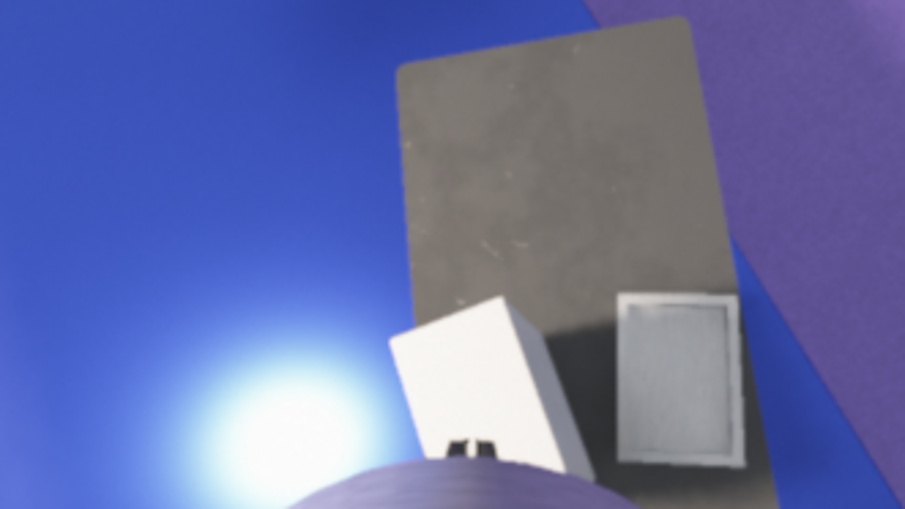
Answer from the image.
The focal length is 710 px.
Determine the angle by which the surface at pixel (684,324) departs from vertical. 90°
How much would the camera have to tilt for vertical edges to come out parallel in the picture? 73°
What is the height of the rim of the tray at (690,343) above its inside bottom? 1.4cm
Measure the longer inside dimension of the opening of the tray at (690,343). 9.7cm
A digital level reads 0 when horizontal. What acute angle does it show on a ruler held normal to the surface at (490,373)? 90°
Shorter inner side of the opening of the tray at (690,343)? 6.6cm
